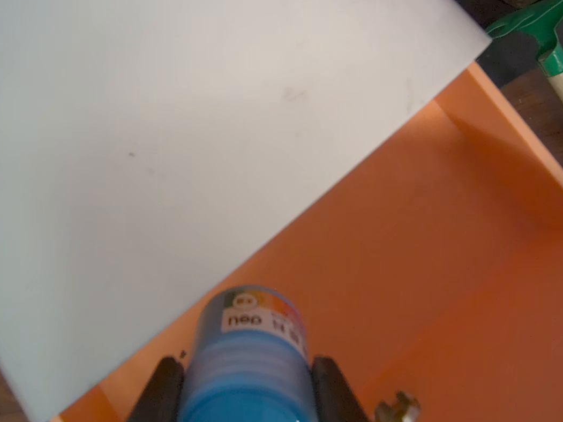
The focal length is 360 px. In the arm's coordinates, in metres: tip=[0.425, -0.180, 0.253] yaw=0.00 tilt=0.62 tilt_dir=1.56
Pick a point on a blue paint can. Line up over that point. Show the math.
Blue paint can: pixel (249, 372)
Going straight down, the gripper lands at: (244, 366)
Gap right in the picture ≈ 0.001 m
Gap up in the picture ≈ 0.006 m
Picture right, in the arm's axes = (cos(yaw), sin(yaw)) = (cos(0.00), sin(0.00)) = (1.000, 0.000)
Picture up, in the arm's axes = (-sin(yaw), cos(yaw)) = (0.000, 1.000)
Move = gap right × picture right + gap up × picture up = 0.001 × (1.000, 0.000) + 0.006 × (0.000, 1.000) = (0.001, 0.006) m
Target = tip + move = (0.425, -0.180) + (0.001, 0.006) = (0.426, -0.174) m
Distance to move = √(0.001² + 0.006²) = 0.006 m
Lined up to begin with (within 0.02 m)? 0.006 < 0.02, so yes
